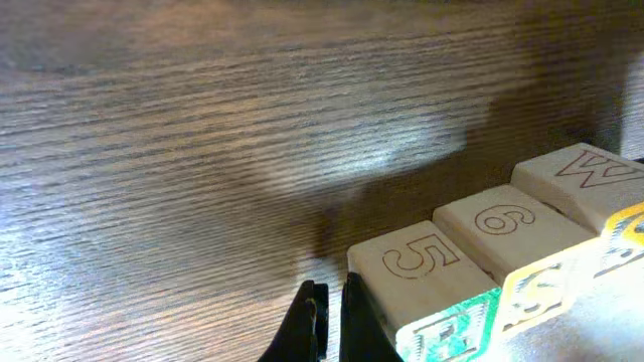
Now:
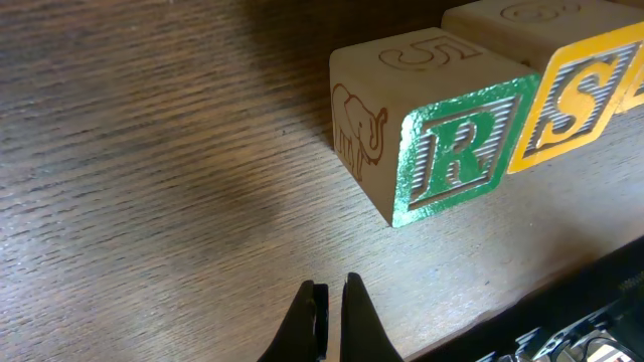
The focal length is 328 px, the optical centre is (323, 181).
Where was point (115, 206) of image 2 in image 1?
[172, 340]
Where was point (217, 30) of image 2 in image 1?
[272, 224]
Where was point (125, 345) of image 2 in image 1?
out of view
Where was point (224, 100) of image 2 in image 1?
[269, 266]
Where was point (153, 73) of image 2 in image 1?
[223, 252]
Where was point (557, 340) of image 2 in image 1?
out of view
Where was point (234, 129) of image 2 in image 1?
[273, 284]
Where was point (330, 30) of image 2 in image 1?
[352, 219]
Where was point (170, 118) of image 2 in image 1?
[228, 279]
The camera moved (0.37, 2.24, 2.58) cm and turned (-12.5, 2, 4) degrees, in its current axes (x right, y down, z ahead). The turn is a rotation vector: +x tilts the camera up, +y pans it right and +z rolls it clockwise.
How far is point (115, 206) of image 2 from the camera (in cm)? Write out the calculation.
Same point in image 1: (172, 340)
Lens distortion: small
With the camera's turn undone = (172, 340) rotated by (12.5, -2, -4) degrees = (179, 270)
Parallax in x = 179 - 115 = 64 px
Pixels from centre = 179 - 323 = -144 px
Depth = (focal length * move right - pixels from centre * move ahead) / parallax = (328 * 0.37 - (-144) * 2.58) / 64 = (121.36 - (-371.52)) / 64 = 492.88 / 64 = 7.7 cm
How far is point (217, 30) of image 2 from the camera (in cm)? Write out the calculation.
Same point in image 1: (272, 224)
Lens distortion: small
With the camera's turn undone = (272, 224) rotated by (12.5, -2, -4) degrees = (261, 156)
Parallax in y = 156 - 30 = 126 px
Pixels from centre = 156 - 181 = -25 px
Depth = (focal length * move down - pixels from centre * move ahead) / parallax = (328 * 2.24 - (-25) * 2.58) / 126 = (734.72 - (-64.5)) / 126 = 799.22 / 126 = 6.3 cm
